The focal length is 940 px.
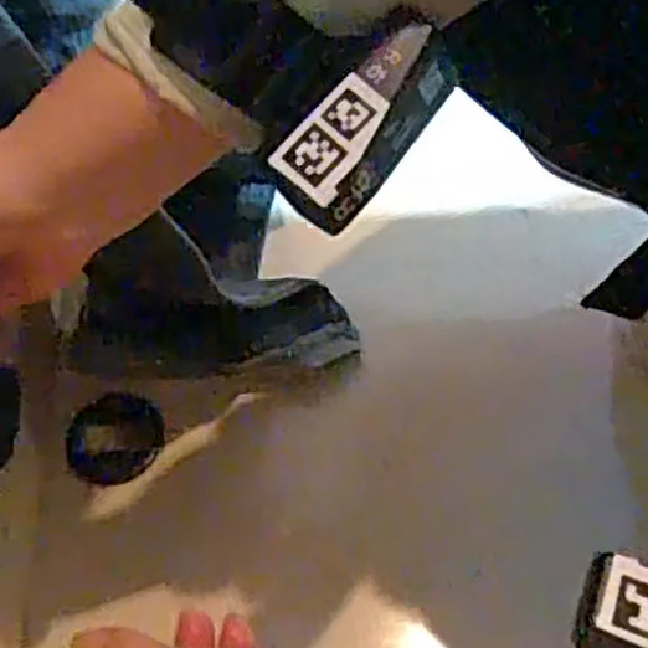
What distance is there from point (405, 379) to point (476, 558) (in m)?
0.12

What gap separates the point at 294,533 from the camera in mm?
563

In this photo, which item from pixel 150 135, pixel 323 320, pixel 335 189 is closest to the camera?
pixel 335 189

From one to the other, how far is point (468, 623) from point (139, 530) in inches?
7.63

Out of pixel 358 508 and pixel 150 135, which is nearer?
pixel 150 135

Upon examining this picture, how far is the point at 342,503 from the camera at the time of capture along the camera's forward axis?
0.57 metres

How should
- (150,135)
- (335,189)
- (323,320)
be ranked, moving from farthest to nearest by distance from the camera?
(323,320)
(150,135)
(335,189)

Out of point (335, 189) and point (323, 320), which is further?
point (323, 320)

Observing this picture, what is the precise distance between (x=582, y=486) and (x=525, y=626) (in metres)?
0.09

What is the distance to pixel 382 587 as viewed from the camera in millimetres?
549

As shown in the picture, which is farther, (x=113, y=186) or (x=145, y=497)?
(x=145, y=497)

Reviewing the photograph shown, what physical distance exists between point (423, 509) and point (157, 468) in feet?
0.53

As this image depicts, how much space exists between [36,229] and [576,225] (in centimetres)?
43.9

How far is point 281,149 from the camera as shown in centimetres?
27.9

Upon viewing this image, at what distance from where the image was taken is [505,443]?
1.942 feet

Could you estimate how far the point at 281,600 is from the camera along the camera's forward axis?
54.1 cm

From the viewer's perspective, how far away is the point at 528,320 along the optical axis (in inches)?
24.70

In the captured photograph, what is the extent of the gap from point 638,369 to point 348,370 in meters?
0.18

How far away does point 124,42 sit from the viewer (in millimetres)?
297

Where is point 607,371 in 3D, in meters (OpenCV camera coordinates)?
(0.180, 0.029, 0.606)

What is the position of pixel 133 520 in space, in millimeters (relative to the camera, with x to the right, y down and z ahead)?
(-113, 115, 564)

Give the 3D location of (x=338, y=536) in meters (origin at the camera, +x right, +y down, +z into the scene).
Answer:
(0.008, 0.123, 0.564)

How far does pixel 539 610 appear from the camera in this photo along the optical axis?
53.5cm
